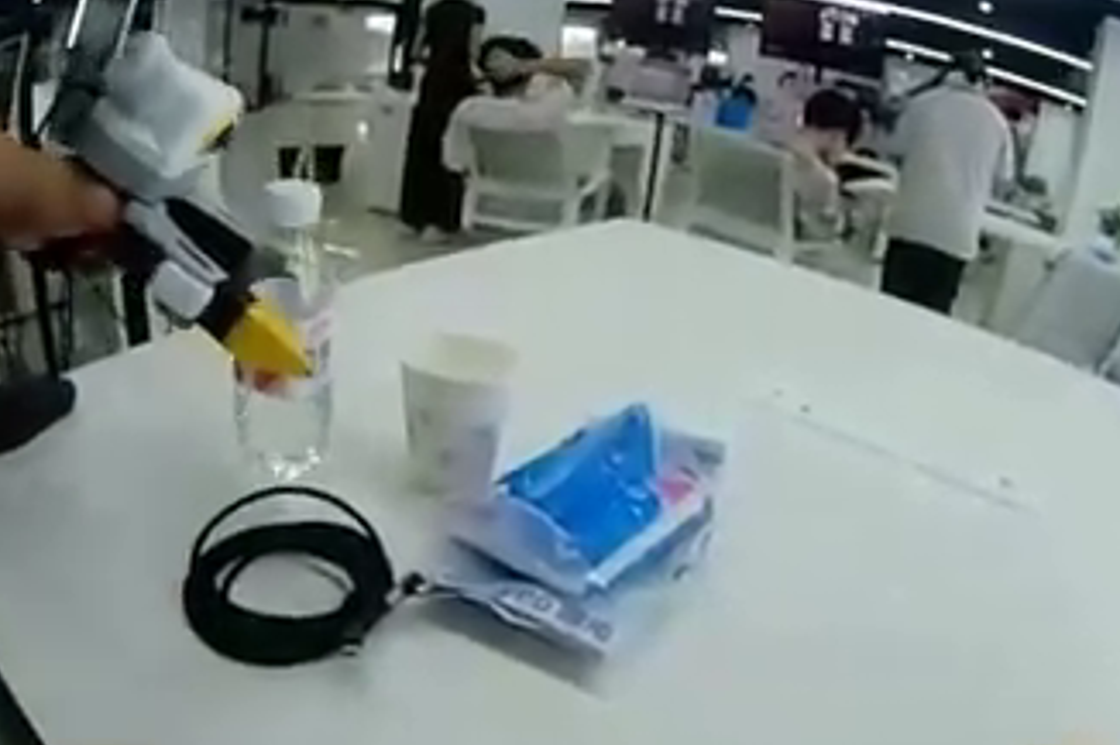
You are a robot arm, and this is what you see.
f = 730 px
Which border of the frame, left or right, lies nearest the bottle seen at (280, 417)?
=> left
Sweeping your gaze from the left side of the picture, which of the bottle seen at (280, 417) or the white paper cup would you notice earlier?
=> the bottle
